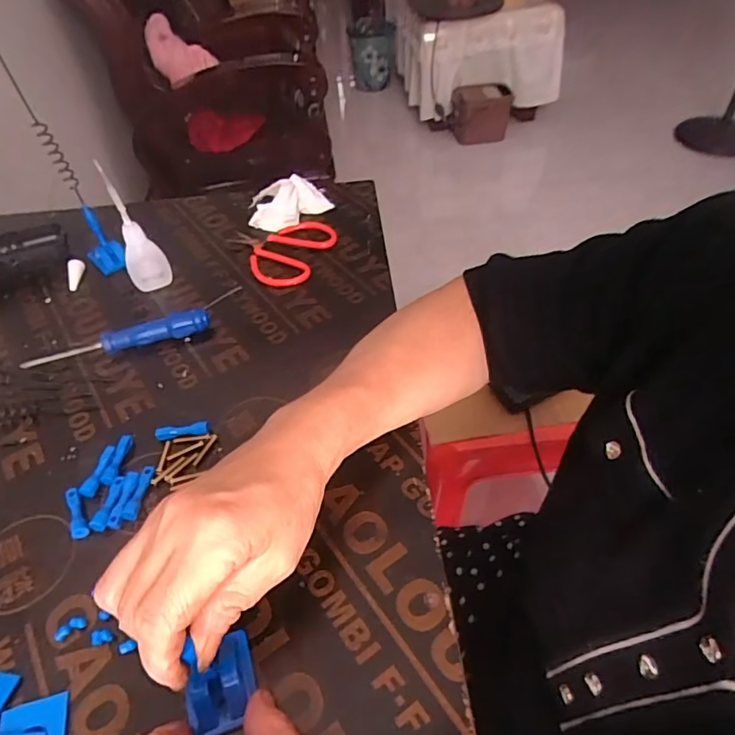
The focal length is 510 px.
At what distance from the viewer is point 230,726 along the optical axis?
24.7cm

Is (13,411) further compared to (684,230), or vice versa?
(13,411)

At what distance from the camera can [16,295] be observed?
516 millimetres

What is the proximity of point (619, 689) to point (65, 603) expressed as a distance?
302mm

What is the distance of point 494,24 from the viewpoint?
227.3cm

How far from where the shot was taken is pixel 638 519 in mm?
249

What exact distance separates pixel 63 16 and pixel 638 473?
81.49 inches

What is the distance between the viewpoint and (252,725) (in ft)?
0.746

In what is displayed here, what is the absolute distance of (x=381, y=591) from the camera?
0.292 m

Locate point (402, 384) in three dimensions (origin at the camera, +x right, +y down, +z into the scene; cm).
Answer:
(2.3, 1.1, 33.3)

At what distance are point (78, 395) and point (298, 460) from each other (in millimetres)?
243

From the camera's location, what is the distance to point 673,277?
0.273 metres

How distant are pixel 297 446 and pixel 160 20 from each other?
85.58 inches

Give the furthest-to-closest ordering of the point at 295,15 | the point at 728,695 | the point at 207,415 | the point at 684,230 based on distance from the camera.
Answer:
the point at 295,15 → the point at 207,415 → the point at 684,230 → the point at 728,695

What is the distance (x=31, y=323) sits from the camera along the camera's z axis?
48.3cm

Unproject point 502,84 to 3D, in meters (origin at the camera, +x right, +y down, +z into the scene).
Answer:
(0.608, -1.275, 2.366)

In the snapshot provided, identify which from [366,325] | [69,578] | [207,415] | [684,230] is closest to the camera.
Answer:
[684,230]

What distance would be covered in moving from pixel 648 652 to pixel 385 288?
0.345 m

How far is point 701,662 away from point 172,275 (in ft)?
1.615

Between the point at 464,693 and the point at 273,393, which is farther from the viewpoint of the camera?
the point at 273,393

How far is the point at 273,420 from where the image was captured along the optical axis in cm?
29.9

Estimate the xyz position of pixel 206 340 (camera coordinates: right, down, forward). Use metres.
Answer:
(-0.141, -0.023, 0.451)
